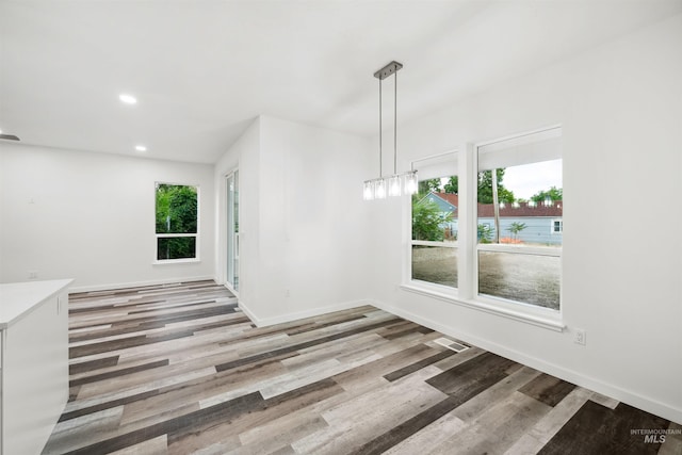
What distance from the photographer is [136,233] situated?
5.77m

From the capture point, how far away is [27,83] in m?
2.74

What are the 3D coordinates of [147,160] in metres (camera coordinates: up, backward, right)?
(1.44, -5.85, -4.14)

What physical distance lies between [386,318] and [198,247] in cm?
481

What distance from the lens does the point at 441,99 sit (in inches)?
124

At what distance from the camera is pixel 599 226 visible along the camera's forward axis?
7.32ft

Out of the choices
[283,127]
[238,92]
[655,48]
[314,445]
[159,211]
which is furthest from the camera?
[159,211]

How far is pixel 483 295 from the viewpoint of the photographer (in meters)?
3.20

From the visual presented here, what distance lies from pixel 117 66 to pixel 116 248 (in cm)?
447

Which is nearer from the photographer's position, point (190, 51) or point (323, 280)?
point (190, 51)

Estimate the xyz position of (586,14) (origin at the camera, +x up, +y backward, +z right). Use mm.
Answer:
(1483, -1900, 1709)

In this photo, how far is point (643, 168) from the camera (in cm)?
203

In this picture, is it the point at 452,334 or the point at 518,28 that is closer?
the point at 518,28

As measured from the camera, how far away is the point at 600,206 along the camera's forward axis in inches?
87.6

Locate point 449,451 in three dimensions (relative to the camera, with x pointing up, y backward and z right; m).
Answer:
(-1.35, -1.65, 0.65)

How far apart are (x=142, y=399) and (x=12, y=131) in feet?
16.0

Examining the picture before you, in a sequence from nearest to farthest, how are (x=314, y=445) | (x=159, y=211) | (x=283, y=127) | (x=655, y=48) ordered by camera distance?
(x=314, y=445), (x=655, y=48), (x=283, y=127), (x=159, y=211)

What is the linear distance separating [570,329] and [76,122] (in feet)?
20.7

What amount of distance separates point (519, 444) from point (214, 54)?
363cm

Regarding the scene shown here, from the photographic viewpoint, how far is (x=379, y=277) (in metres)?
4.43

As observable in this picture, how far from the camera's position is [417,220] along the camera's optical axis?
3971mm

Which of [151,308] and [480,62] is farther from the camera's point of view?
[151,308]

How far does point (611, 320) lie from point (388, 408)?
1.90 m
